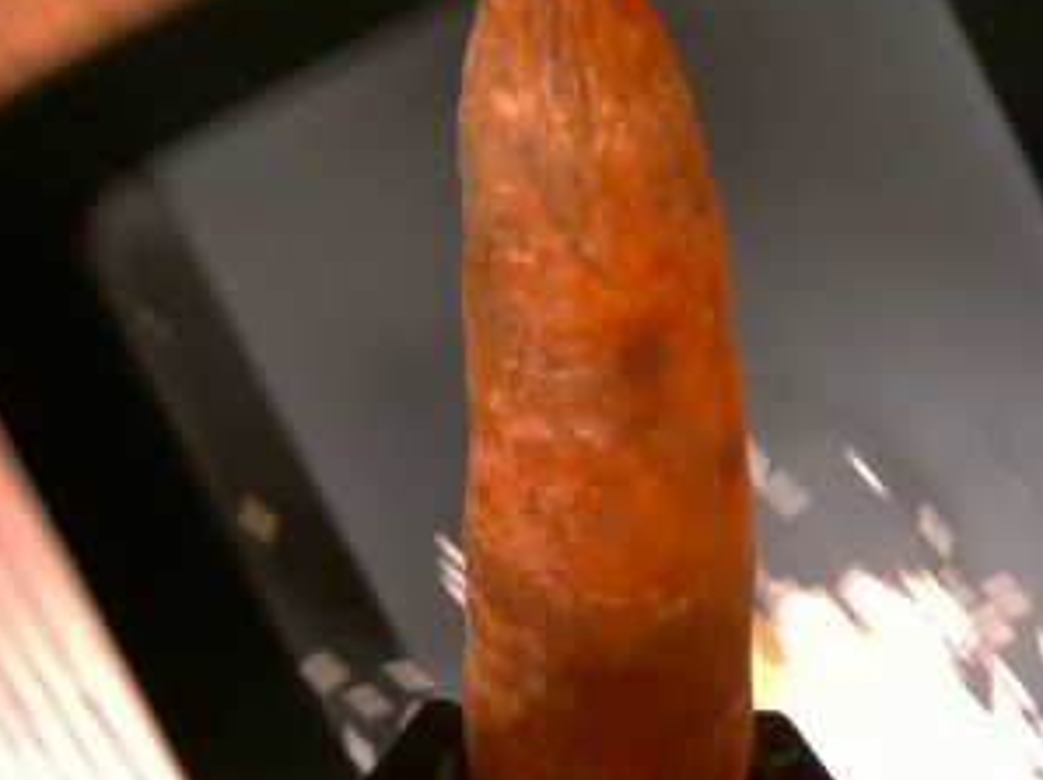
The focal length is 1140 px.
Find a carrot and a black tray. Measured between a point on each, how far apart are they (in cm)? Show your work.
Carrot: at (607, 522), depth ≈ 7.8 cm
Black tray: at (176, 64), depth ≈ 21.9 cm
Offset in the image plane ≈ 10.8 cm
Depth offset = 21.9 - 7.8 = 14.1 cm
Distance = √(offset in the image plane² + depth offset²) = √(10.8² + 14.1²) = 17.8 cm
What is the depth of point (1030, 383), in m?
0.214
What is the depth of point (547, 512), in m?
0.079
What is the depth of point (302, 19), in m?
0.218
